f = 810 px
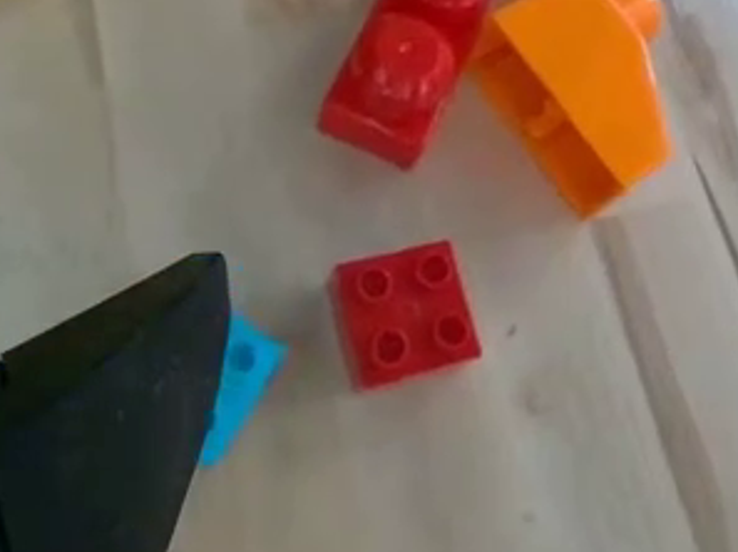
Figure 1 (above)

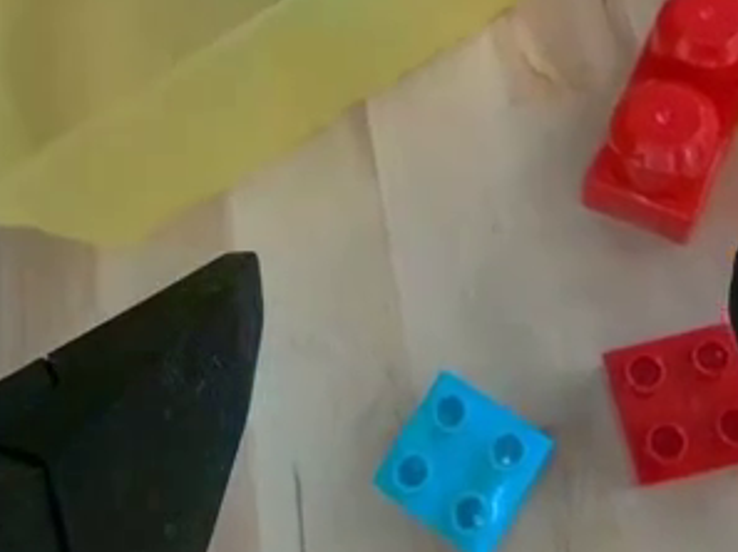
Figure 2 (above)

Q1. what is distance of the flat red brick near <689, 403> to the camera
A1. Approx. 7.3 inches.

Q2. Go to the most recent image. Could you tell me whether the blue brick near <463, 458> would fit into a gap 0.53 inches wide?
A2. Nope.

